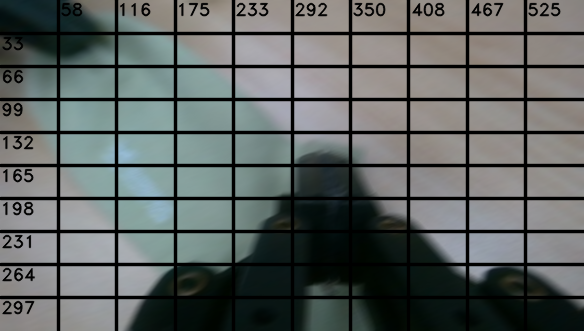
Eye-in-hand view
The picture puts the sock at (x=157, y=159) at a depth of five inches.
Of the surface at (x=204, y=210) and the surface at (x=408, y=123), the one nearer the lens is the surface at (x=204, y=210).
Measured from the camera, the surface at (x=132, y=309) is four inches away.
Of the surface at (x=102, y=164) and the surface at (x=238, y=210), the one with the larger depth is the surface at (x=102, y=164).
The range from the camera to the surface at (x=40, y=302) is four inches.
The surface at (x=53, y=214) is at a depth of five inches.
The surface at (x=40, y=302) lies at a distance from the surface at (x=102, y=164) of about two inches.
